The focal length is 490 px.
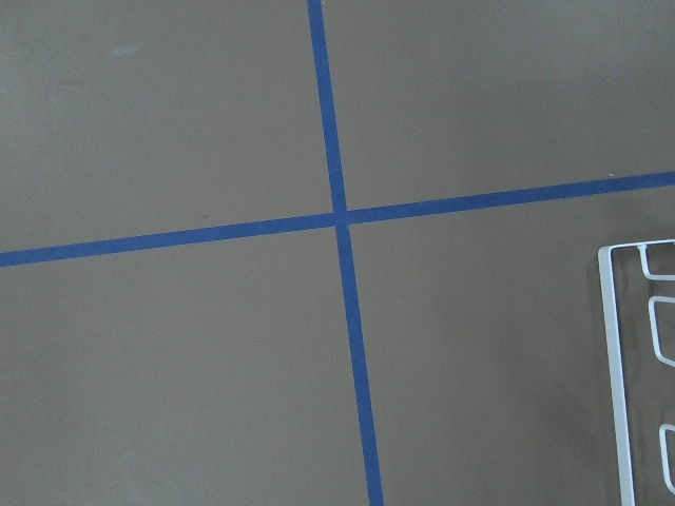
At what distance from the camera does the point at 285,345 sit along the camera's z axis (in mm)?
359

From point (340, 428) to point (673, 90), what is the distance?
0.352 m

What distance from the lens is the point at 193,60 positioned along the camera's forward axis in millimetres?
368

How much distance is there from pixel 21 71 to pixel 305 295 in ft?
0.903

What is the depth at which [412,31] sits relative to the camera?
0.367 meters

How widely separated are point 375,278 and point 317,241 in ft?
0.166

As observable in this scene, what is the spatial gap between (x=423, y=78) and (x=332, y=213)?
4.79 inches

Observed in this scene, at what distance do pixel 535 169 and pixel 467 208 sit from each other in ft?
0.190

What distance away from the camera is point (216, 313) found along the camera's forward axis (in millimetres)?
361

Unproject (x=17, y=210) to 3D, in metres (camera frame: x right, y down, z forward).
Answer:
(-0.240, -0.034, 0.366)

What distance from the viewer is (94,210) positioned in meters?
0.365

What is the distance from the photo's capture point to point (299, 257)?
36.2 centimetres

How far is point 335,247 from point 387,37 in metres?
0.162

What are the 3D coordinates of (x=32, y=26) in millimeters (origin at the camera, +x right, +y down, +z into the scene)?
(-233, -174, 371)

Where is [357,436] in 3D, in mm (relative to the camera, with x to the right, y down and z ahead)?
(14, 132, 356)

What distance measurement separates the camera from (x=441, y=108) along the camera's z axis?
36.5 cm

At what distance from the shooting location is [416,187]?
36.2 cm

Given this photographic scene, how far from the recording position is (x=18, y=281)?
0.363m
